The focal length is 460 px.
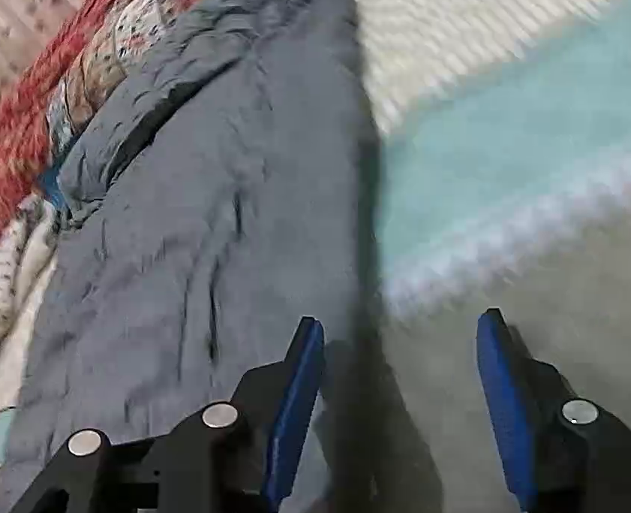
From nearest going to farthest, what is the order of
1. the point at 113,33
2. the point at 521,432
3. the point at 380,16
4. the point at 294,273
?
the point at 521,432 → the point at 294,273 → the point at 380,16 → the point at 113,33

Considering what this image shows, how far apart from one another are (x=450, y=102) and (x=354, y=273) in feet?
0.28

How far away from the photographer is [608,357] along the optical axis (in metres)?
0.09

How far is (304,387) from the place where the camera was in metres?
0.10

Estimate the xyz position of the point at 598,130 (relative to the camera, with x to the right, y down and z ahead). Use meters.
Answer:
(0.087, -0.039, 0.120)

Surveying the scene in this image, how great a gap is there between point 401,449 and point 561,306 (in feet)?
0.19

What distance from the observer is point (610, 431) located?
6.3cm

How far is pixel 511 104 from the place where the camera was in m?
0.15

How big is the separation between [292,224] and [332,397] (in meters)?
0.08

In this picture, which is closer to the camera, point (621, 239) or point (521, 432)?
point (521, 432)

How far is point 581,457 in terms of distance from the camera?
62 mm

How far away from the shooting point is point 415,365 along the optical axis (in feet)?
0.43

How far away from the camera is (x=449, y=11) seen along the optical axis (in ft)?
0.73

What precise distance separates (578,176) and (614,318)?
48 mm

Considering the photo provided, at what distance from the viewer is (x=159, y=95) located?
425mm

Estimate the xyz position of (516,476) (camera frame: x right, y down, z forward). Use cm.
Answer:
(3.3, 3.9, 6.8)

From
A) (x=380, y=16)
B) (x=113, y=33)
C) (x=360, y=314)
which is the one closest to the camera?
(x=360, y=314)

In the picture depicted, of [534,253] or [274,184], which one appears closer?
[534,253]

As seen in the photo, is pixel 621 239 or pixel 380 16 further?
pixel 380 16

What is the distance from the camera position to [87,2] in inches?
45.91

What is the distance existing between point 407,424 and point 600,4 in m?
0.18

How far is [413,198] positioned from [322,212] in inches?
1.50

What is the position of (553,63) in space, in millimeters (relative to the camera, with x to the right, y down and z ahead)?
(89, -74, 148)
